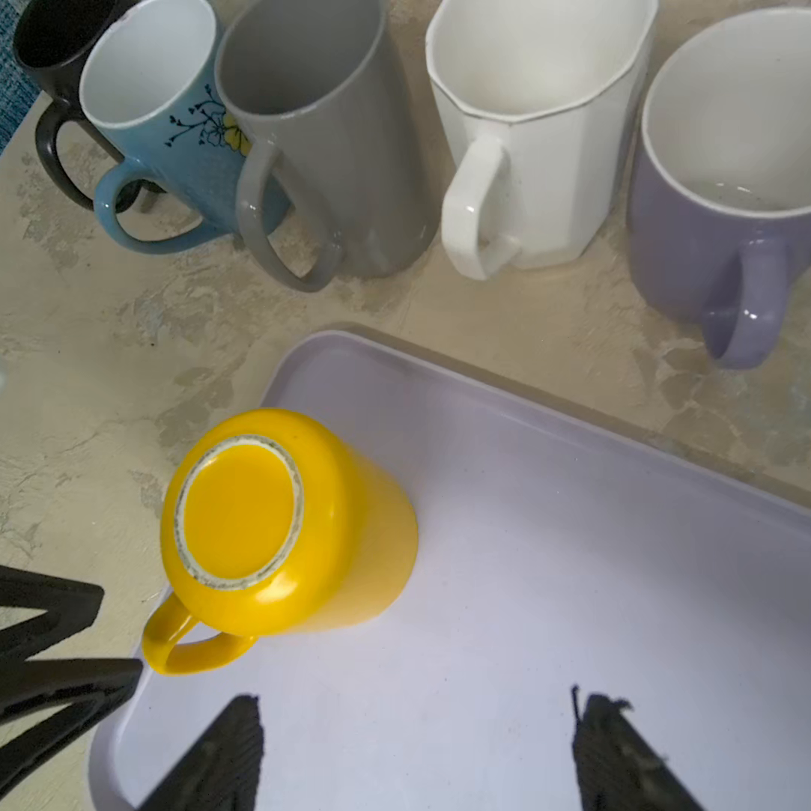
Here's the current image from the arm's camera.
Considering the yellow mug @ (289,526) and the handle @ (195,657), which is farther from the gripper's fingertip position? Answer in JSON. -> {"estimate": "handle"}
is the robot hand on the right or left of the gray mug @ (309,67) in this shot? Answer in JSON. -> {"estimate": "right"}
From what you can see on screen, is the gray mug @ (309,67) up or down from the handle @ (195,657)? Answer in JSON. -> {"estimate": "up"}
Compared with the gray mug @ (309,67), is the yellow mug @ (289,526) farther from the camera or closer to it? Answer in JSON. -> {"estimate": "closer"}
